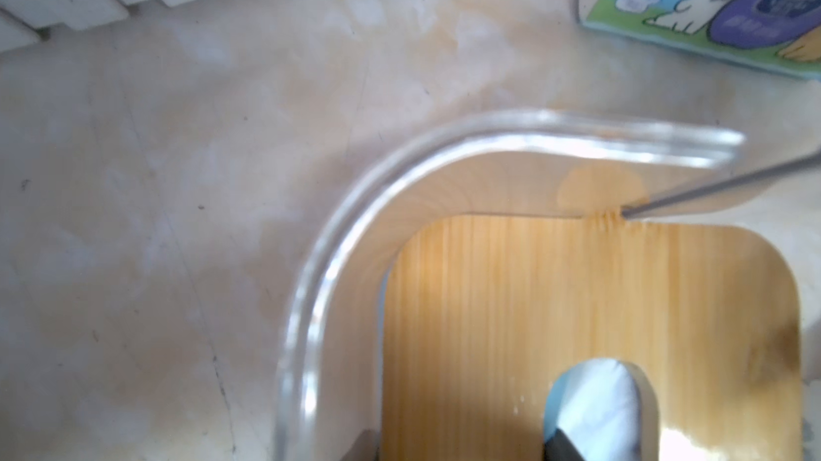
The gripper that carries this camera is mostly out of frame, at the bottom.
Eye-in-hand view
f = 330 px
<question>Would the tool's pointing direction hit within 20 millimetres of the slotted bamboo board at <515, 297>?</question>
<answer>nope</answer>
